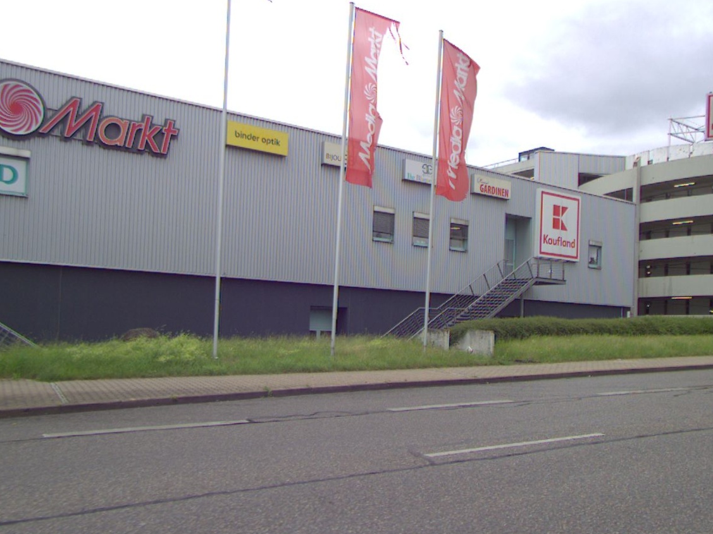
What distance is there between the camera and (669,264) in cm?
5380

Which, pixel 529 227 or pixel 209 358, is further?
pixel 529 227

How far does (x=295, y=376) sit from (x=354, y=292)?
1719 centimetres

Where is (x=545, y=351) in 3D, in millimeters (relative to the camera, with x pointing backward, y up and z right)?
(-21290, -2730, 6281)

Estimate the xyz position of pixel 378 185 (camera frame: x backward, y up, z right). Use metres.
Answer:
(-31.95, 3.93, 1.02)

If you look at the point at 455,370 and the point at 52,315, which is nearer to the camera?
the point at 455,370

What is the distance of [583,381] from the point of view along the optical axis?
15.1 metres

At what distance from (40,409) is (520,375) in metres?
11.3

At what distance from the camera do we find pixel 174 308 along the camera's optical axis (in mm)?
25599

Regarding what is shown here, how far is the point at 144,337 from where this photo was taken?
15.7 meters

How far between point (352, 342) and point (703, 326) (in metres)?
24.5

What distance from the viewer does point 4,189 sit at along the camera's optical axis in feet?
71.4

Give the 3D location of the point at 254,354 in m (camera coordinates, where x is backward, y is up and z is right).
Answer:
(-15.63, -2.13, -2.61)

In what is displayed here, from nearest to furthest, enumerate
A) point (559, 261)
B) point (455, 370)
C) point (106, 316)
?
point (455, 370)
point (106, 316)
point (559, 261)

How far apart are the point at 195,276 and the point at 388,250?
10399mm

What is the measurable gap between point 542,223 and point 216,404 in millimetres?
32111

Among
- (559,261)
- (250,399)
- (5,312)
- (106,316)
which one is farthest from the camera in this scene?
(559,261)

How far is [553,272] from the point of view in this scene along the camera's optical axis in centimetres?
4004

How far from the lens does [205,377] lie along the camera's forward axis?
1303 cm

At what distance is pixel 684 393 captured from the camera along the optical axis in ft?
41.4

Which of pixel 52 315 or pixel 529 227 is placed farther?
pixel 529 227

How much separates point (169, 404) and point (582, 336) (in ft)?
60.4

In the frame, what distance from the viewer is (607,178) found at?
54440 millimetres
